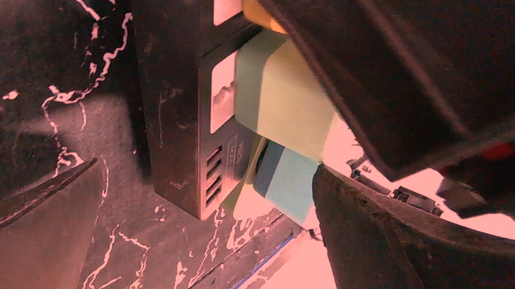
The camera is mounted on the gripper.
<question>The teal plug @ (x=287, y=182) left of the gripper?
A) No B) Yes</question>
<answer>A</answer>
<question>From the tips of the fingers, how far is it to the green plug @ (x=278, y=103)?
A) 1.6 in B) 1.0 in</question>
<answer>A</answer>
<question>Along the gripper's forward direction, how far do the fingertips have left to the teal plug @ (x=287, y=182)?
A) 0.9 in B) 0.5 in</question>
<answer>A</answer>
